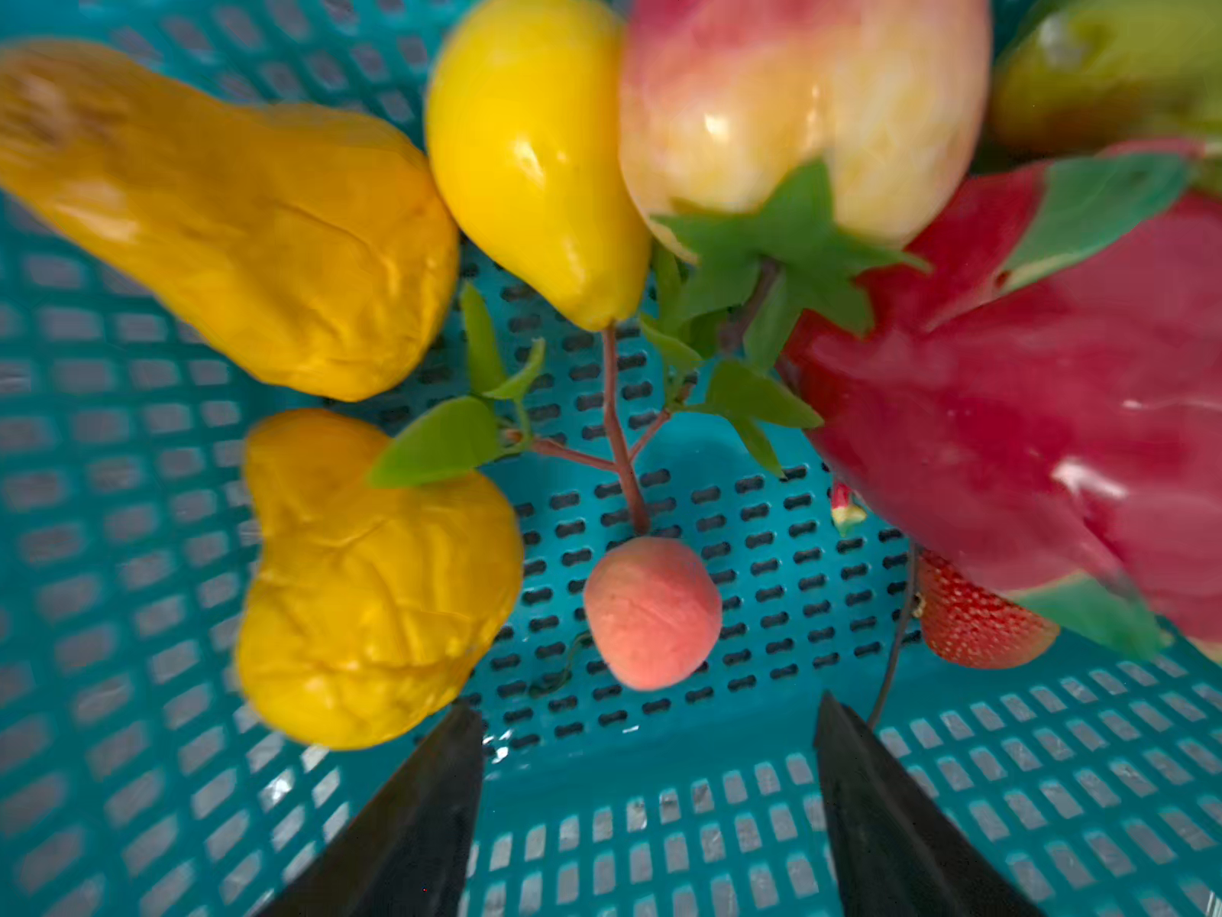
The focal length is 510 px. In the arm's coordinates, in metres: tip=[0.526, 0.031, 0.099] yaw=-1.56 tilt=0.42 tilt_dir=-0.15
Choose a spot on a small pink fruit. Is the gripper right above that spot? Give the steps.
Small pink fruit: at (653, 612)
Spot straight below the gripper: (632, 643)
Offset right in the image: about 0.005 m
Offset up in the image: about 0.007 m
Image right, in the arm's axes = (cos(yaw), sin(yaw)) = (cos(-1.56), sin(-1.56)) = (0.011, -1.000)
Image up, in the arm's axes = (-sin(yaw), cos(yaw)) = (1.000, 0.011)
Move = offset right * image right + offset up * image up = 0.005 * (0.011, -1.000) + 0.007 * (1.000, 0.011) = (0.007, -0.005) m
Target = tip + move = (0.526, 0.031) + (0.007, -0.005) = (0.533, 0.026) m
Length of the move = sqrt(0.007^2 + (-0.005)^2) = 0.009 m
Lined up (within 0.02 m)? 0.009 < 0.02, so yes
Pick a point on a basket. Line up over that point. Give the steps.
Basket: at (145, 556)
Spot straight below the gripper: (632, 643)
Offset right in the image: about -0.112 m
Offset up in the image: about 0.024 m
Image right, in the arm's axes = (cos(yaw), sin(yaw)) = (cos(-1.56), sin(-1.56)) = (0.011, -1.000)
Image up, in the arm's axes = (-sin(yaw), cos(yaw)) = (1.000, 0.011)
Move = offset right * image right + offset up * image up = -0.112 * (0.011, -1.000) + 0.024 * (1.000, 0.011) = (0.023, 0.112) m
Target = tip + move = (0.526, 0.031) + (0.023, 0.112) = (0.549, 0.143) m
Length of the move = sqrt(0.023^2 + 0.112^2) = 0.114 m
Lined up before the move (within 0.02 m)? 0.114 >= 0.02, so no
